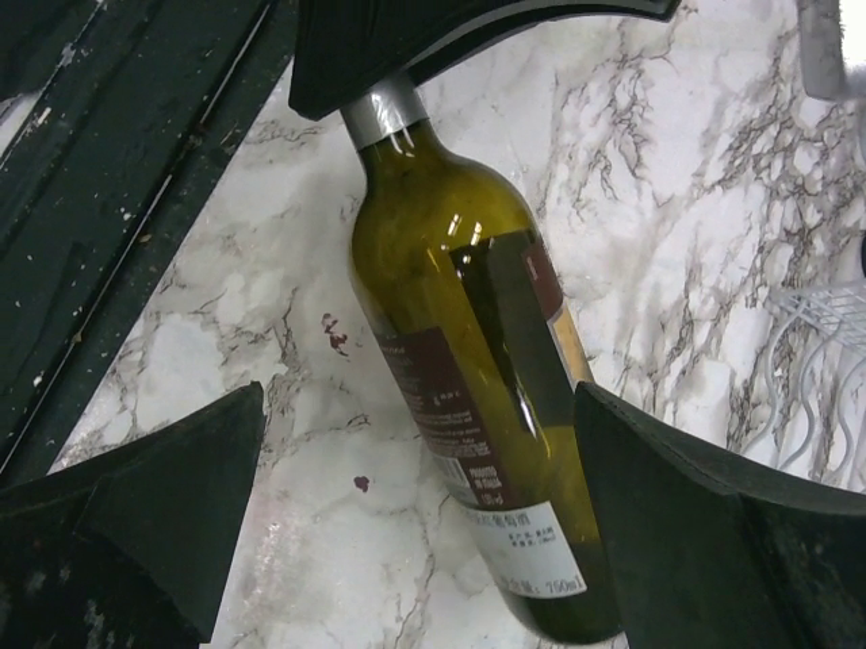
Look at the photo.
| the bottle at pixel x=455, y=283 offset from gripper (L/R) (centimetres) | right by 1.2 |
| the bottle forward offset from fingertips along the gripper's pointing direction (centimetres) | 4.4 |
